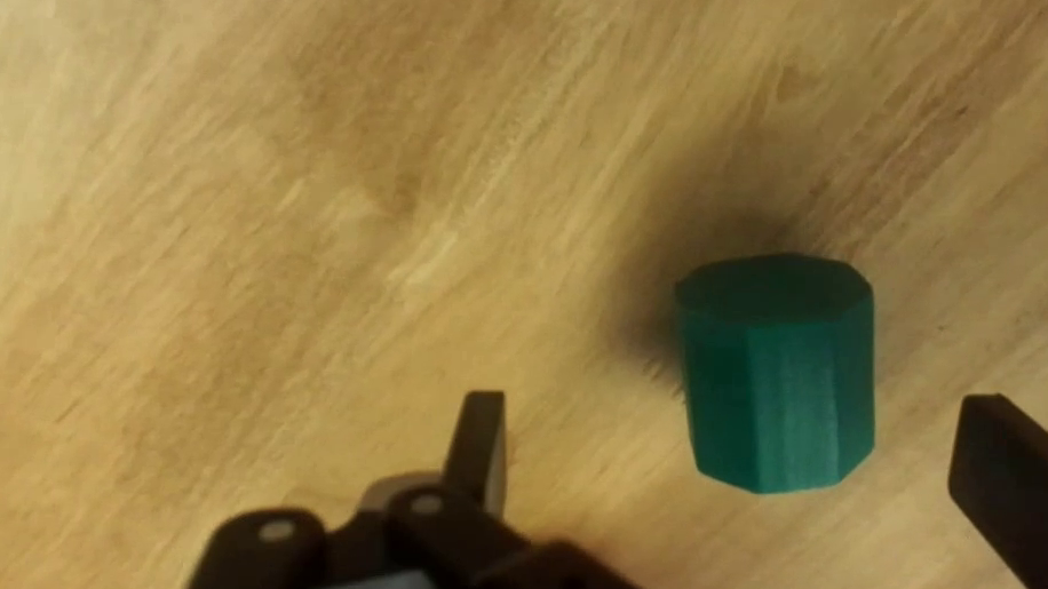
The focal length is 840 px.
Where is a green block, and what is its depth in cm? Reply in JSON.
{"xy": [781, 390], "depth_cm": 15.8}
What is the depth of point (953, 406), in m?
0.202
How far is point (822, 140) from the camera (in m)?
0.177
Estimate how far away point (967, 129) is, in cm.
17.6
